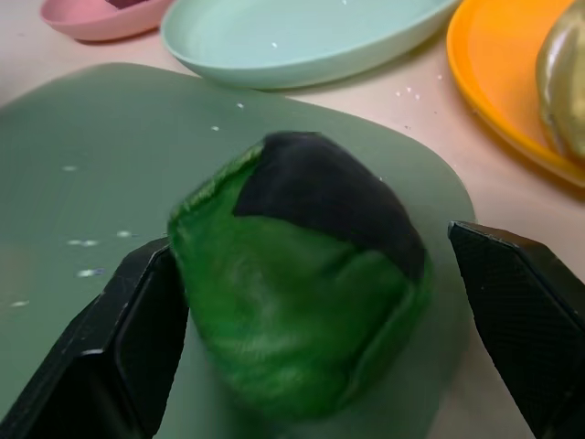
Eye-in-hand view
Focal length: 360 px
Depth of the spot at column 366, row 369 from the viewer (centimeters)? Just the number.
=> 7.1
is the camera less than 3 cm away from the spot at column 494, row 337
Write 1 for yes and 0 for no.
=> 0
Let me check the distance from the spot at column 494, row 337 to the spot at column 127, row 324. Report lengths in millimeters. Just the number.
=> 74
